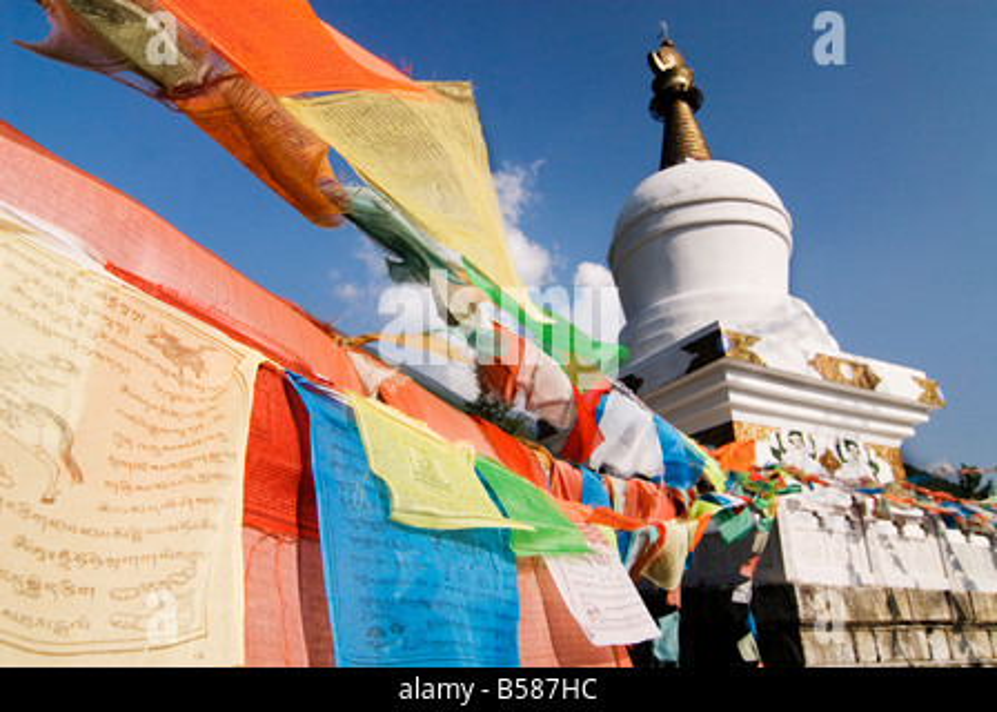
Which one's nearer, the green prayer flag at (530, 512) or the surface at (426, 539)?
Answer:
The surface at (426, 539).
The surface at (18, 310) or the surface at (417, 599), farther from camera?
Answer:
the surface at (417, 599)
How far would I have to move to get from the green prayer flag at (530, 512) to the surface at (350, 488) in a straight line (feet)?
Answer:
Somewhere around 1.5 feet.
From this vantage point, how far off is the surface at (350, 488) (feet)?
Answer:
Somewhere near 4.4 feet.
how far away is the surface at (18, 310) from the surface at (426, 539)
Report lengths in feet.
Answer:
Looks like 2.4 feet.
